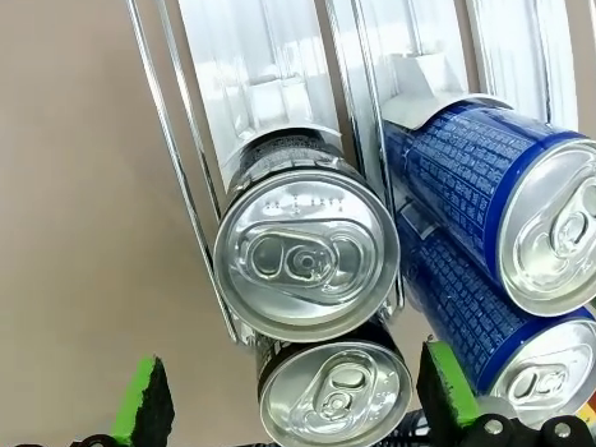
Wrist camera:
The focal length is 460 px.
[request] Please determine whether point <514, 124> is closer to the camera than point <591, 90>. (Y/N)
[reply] Y
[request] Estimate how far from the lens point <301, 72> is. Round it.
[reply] 22 centimetres
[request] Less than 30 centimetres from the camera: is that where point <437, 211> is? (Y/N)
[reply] Y
